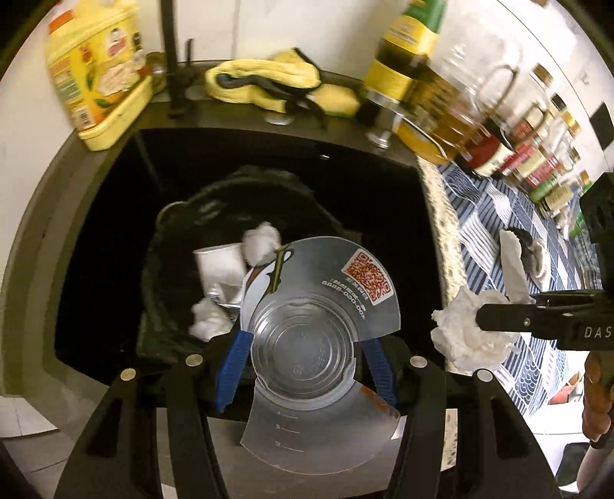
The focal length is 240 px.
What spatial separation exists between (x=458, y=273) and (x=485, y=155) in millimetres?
221

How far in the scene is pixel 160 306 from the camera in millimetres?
203

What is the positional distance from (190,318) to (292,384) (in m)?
0.193

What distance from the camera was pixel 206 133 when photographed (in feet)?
0.829

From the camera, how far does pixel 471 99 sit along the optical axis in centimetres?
19.4

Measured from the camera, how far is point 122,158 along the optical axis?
0.218 meters

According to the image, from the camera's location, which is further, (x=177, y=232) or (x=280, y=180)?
(x=280, y=180)

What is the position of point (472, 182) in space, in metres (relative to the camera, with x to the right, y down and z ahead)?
(0.282, -0.128, 0.321)

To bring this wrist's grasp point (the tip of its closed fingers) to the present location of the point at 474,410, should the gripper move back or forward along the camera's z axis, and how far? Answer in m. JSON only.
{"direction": "back", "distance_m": 0.081}

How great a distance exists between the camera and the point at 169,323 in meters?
0.200

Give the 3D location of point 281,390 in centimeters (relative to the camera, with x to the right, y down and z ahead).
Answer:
(-1.5, 7.4, 11.7)

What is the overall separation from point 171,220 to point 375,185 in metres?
0.282

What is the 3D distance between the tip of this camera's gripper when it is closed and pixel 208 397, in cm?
7.8

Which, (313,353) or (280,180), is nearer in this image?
(313,353)

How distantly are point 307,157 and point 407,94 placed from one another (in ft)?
0.562

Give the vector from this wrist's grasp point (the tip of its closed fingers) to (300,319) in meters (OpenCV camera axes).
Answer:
(-0.004, -0.001, -0.005)

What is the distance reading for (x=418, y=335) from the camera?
0.232m

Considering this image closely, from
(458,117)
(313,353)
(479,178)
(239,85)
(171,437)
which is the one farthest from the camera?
(479,178)

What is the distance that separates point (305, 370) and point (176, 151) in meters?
0.319

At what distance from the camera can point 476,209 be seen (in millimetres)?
286

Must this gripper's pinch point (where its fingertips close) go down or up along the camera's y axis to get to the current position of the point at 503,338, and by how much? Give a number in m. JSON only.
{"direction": "down", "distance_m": 0.022}

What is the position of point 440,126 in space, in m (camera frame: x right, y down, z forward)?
(0.177, -0.175, 0.245)

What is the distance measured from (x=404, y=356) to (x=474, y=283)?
9.03 inches

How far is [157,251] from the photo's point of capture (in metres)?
0.227

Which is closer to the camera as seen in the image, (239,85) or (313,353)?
(313,353)

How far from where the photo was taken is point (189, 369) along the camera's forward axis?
0.221 feet

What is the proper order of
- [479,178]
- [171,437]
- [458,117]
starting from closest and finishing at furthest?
[171,437] < [458,117] < [479,178]
